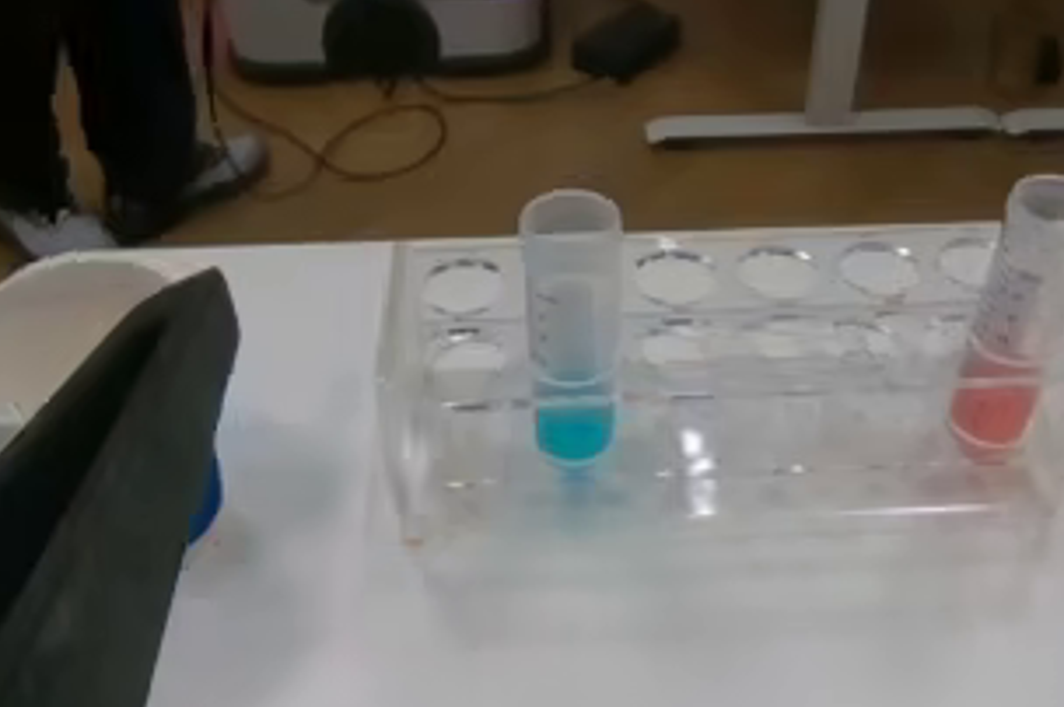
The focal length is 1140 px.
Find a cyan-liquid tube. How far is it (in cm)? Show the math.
Location: (575, 222)
Endpoints: (530, 327), (617, 327)
Apparent span = 617 − 530 = 87 px
Physical span ≈ 2.7 cm
Distance = focal length × physical span / apparent span = 1140 × 2.7 / 87 = 35.4 cm
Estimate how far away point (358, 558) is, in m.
0.396
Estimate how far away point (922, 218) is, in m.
1.720
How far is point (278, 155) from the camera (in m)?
1.860
